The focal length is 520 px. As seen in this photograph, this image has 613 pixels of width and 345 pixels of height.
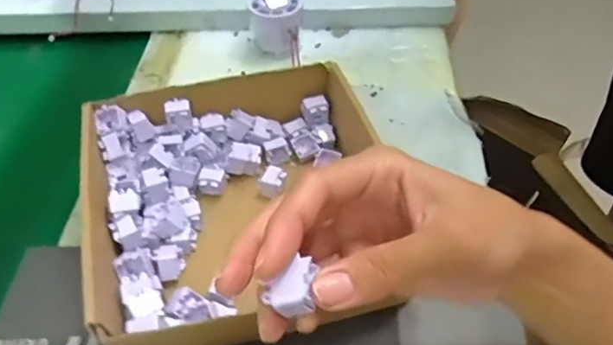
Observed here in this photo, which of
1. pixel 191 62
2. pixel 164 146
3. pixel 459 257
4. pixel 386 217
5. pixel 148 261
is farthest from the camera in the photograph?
pixel 191 62

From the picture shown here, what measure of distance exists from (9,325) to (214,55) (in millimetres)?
323

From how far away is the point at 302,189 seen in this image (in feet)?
0.657

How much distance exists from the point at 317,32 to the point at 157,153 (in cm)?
27.3

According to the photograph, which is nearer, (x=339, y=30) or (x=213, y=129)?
(x=213, y=129)

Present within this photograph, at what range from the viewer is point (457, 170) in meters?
0.466

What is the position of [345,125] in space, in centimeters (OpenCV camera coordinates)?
(3.2, -3.8, 42.9)

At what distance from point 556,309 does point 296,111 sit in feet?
0.902

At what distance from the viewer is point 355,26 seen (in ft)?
1.988

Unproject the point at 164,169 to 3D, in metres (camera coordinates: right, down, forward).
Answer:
(-0.109, -0.002, 0.405)

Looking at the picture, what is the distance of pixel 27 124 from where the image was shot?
0.541 m

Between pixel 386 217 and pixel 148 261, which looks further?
pixel 148 261

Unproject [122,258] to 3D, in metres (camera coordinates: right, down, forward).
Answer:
(-0.122, 0.057, 0.349)

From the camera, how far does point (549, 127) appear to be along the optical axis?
32.38 inches

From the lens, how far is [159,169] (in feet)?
1.318

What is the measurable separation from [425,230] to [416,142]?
27.9 cm

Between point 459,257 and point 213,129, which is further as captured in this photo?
point 213,129

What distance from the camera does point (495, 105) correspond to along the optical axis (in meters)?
0.851

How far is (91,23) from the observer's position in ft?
1.945

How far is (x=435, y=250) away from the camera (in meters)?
0.200

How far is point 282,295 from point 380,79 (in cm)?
38.4

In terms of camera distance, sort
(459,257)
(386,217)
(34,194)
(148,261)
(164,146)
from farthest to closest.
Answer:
1. (34,194)
2. (164,146)
3. (148,261)
4. (386,217)
5. (459,257)

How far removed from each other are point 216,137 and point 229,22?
8.17 inches
